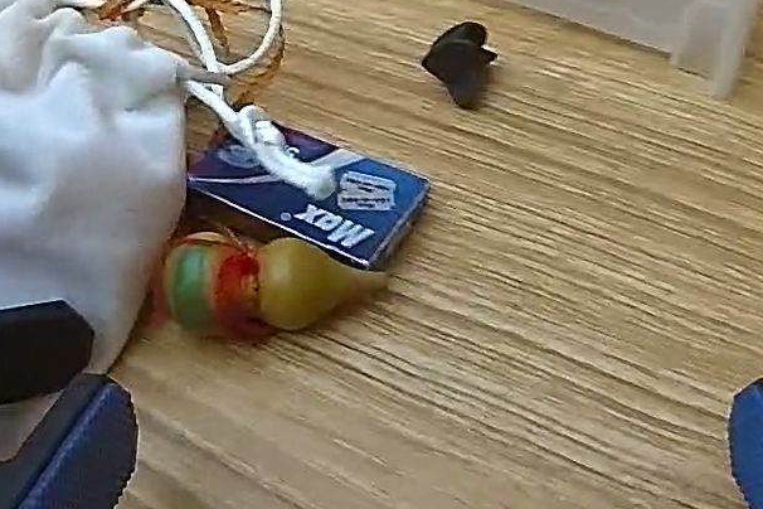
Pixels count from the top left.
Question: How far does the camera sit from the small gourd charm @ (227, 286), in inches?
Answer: 5 in.

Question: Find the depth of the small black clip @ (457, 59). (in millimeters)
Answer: 183 mm.

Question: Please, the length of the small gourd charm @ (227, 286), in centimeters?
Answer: 4 cm.

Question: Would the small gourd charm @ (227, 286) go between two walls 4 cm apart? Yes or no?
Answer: Yes.

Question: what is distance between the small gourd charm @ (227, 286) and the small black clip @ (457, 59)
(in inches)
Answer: 3 in.

